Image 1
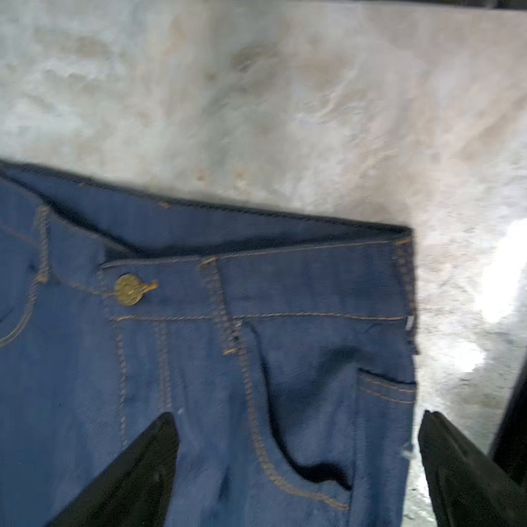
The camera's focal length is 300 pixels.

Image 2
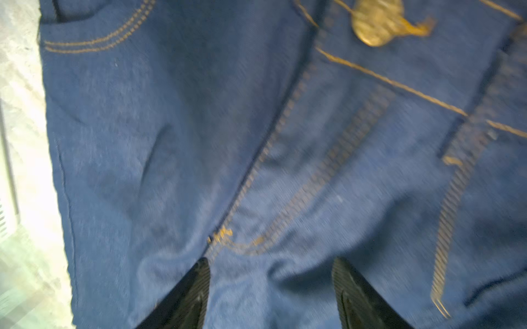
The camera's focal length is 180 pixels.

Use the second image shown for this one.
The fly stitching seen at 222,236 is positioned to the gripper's left.
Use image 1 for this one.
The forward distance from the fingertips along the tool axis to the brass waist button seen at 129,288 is 4.5 inches.
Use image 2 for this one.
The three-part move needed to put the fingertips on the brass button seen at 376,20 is 2.1 inches right, 4.2 inches up and 1.9 inches forward.
